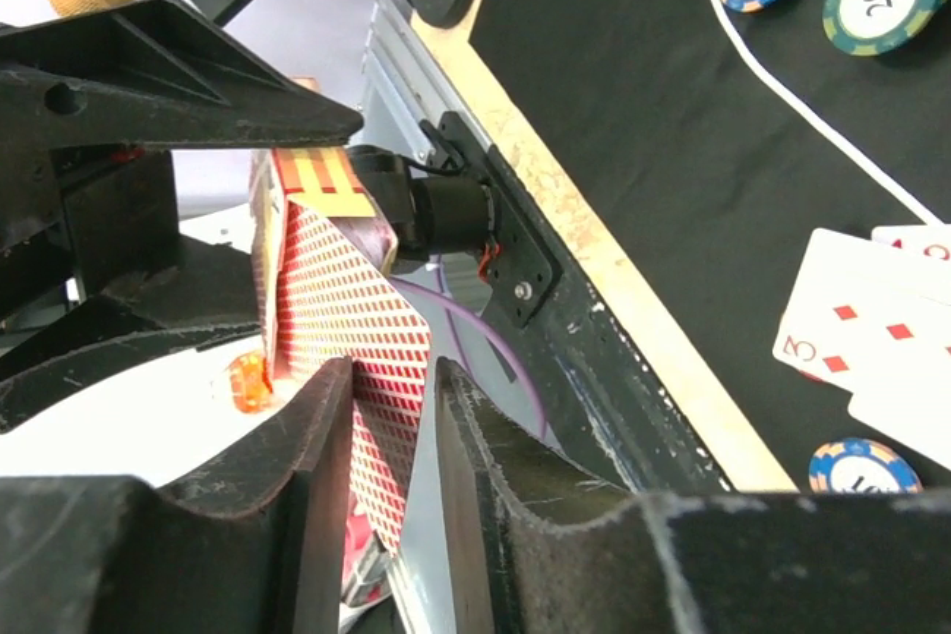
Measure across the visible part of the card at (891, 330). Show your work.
True size ≈ 5.8 cm
Endpoints: (873, 389), (915, 255)
Size in the image = √((915 − 873)² + (389 − 255)²) = 140 px
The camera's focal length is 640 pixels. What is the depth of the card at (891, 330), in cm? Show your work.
Distance from the camera = focal length × true size / size in the image = 640 × 5.8 / 140 = 26.5 cm
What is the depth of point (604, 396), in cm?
42.7
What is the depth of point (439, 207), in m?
0.480
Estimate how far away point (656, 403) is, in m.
0.384
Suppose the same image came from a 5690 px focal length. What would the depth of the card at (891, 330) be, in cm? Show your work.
Distance from the camera = focal length × true size / size in the image = 5690 × 5.8 / 140 = 235.7 cm
